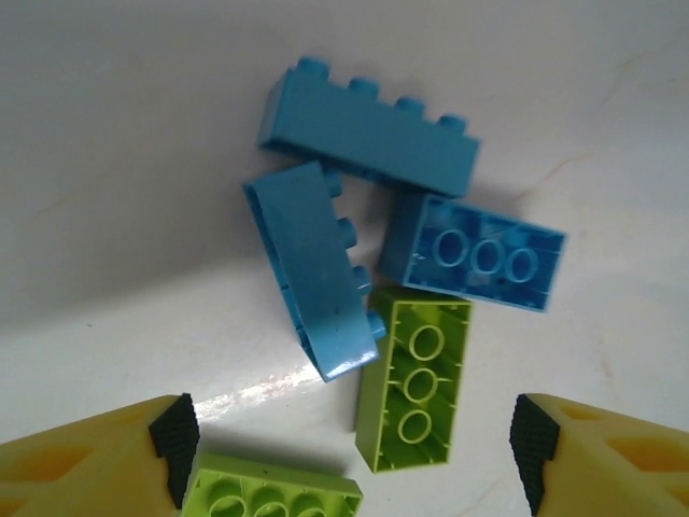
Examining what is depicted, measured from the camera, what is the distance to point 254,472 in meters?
0.148

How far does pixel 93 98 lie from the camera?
12.2cm

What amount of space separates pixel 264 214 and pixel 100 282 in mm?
60

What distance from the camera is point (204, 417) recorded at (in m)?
0.149

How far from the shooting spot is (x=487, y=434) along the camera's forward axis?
194mm

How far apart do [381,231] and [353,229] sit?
0.031 metres

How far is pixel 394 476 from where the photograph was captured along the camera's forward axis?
0.593 feet

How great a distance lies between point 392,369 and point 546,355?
0.090 meters

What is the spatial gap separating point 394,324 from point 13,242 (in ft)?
0.387

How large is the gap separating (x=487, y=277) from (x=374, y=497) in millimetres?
105

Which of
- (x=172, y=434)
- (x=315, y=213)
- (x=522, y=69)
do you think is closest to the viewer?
(x=172, y=434)

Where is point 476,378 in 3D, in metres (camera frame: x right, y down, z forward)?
(0.058, 0.053, 0.186)

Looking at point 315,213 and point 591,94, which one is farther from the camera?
point 591,94

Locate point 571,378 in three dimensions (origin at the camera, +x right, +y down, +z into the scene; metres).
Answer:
(0.111, 0.059, 0.207)

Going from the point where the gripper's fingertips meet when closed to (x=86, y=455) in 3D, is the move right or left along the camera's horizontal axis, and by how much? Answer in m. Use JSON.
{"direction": "left", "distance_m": 0.045}

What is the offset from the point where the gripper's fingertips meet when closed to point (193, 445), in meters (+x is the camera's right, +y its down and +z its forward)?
(-0.036, 0.007, 0.001)

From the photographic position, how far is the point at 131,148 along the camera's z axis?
0.419ft

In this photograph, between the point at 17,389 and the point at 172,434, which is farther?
the point at 17,389

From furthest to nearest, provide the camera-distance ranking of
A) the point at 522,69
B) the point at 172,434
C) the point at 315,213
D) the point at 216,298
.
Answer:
the point at 522,69 > the point at 216,298 > the point at 315,213 > the point at 172,434

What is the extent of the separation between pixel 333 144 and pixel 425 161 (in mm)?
30

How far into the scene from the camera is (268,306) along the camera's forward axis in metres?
0.150

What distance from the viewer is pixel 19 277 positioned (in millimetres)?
123

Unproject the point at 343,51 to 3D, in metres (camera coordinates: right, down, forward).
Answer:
(0.000, -0.071, 0.144)

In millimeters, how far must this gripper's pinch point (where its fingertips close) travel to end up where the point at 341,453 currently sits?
88

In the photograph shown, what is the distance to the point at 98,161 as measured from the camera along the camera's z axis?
125 millimetres

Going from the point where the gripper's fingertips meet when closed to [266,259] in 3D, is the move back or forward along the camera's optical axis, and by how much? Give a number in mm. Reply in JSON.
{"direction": "forward", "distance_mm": 53}

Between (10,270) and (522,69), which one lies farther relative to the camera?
(522,69)
